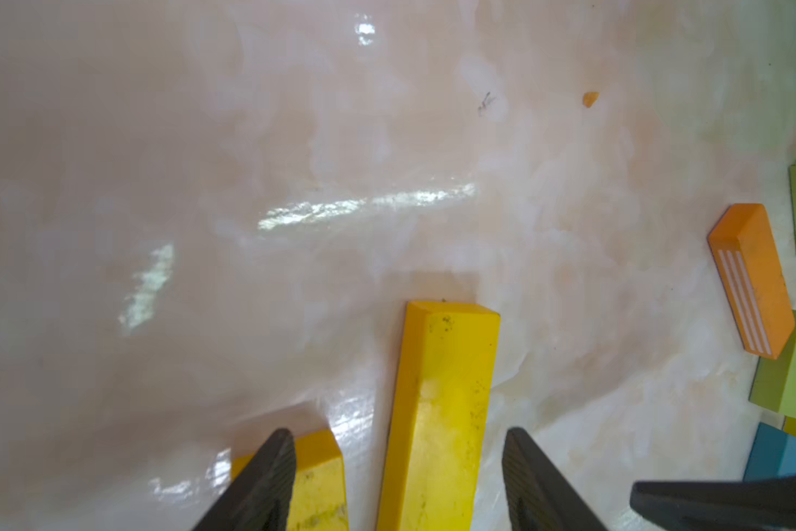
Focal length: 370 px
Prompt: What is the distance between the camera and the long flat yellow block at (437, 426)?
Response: I'd say 4.6 in.

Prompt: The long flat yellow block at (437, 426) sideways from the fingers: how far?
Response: About 0.4 in right.

